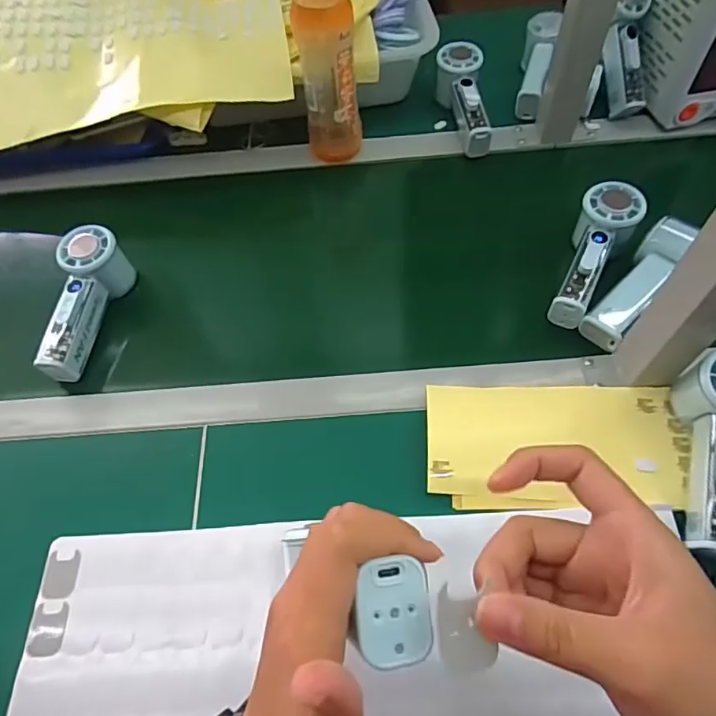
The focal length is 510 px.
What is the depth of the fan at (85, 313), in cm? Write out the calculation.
Opposite edges: (104, 226), (72, 382)
True span ~ 15.7 cm
Apparent span = sqrt((104 - 72)**2 + (382 - 226)**2) = 159 px
Distance = focal length * true span / apparent span = 510 * 15.7 / 159 = 50.4 cm
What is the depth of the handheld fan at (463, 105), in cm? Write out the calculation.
Opposite edges: (456, 41), (468, 158)
True span ~ 14.7 cm
Apparent span = sqrt((468 - 456)**2 + (158 - 41)**2) = 118 px
Distance = focal length * true span / apparent span = 510 * 14.7 / 118 = 63.5 cm
